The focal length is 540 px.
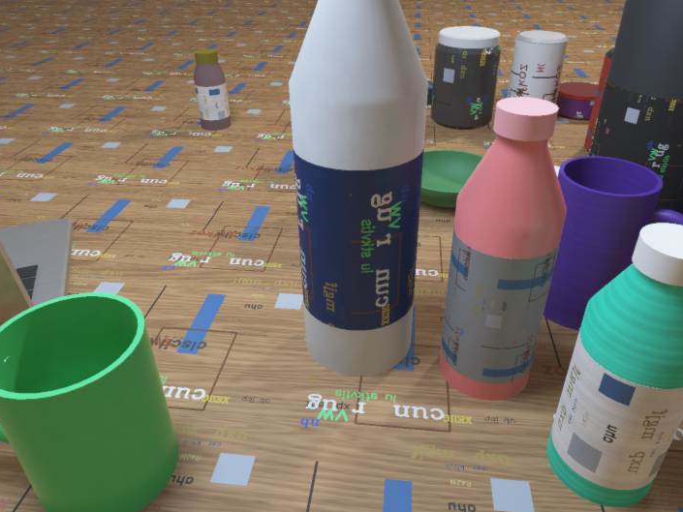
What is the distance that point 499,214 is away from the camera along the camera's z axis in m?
0.277

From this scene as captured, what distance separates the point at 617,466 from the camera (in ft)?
0.873

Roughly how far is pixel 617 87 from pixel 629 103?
0.62 inches

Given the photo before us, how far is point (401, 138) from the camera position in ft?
0.918

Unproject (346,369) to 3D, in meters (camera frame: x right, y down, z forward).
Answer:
(0.003, 0.075, 0.363)

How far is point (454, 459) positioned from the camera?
12.18 inches

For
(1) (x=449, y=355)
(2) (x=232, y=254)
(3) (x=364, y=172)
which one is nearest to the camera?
(3) (x=364, y=172)

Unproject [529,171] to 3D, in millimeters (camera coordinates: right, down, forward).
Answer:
(95, -43, 271)

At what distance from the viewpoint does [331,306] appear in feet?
1.106

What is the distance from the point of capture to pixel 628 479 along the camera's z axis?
0.886 ft

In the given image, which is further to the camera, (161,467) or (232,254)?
(232,254)

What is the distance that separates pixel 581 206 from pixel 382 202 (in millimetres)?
148

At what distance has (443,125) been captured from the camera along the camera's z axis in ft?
2.491

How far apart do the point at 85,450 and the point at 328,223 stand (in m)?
0.162

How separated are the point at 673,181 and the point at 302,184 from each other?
0.909 feet

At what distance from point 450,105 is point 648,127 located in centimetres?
38.3

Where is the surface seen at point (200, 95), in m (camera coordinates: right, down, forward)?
(-0.193, -0.220, 0.739)

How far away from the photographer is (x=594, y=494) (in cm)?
28.2

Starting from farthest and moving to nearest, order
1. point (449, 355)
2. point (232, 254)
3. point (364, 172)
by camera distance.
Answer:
point (232, 254), point (449, 355), point (364, 172)

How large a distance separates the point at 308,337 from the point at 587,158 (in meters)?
0.239

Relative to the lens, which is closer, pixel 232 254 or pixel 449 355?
pixel 449 355

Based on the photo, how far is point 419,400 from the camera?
0.346 meters
